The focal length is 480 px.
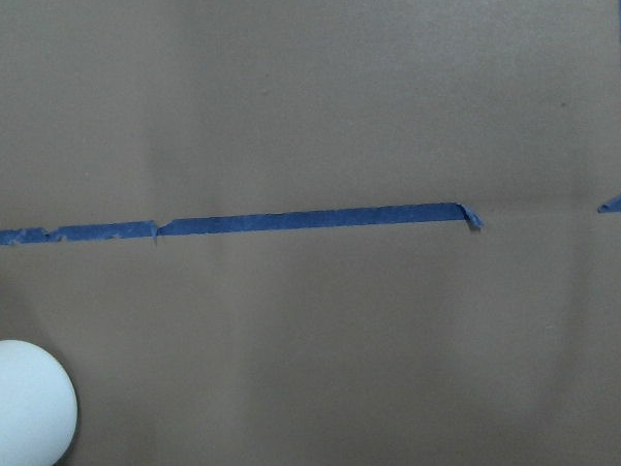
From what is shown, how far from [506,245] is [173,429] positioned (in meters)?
0.228

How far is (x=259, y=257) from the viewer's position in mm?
284

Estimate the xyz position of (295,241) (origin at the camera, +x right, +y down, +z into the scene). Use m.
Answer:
(-0.009, 0.005, 0.279)

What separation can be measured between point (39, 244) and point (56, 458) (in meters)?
0.134

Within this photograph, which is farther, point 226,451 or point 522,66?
point 226,451

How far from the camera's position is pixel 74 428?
0.306 metres

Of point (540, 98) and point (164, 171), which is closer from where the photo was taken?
point (540, 98)

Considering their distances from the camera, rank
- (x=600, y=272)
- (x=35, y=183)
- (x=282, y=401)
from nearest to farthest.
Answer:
(x=600, y=272) → (x=282, y=401) → (x=35, y=183)

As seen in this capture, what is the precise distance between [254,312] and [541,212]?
170mm

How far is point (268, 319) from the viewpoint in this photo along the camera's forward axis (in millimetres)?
285

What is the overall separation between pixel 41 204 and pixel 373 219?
0.214 metres

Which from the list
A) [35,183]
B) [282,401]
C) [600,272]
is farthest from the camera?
[35,183]

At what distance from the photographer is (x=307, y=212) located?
0.277 metres

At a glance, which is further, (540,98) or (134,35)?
(134,35)

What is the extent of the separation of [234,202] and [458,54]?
151mm

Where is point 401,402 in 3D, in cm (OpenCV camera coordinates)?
(5.2, 9.7, 27.3)

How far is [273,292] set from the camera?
28.3cm

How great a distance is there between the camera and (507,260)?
0.851 ft

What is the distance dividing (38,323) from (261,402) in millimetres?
157

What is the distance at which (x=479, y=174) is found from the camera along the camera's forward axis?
0.853ft

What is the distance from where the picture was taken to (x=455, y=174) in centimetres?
26.2

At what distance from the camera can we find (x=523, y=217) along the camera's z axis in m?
0.257

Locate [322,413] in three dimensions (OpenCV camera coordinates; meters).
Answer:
(0.007, 0.106, 0.281)
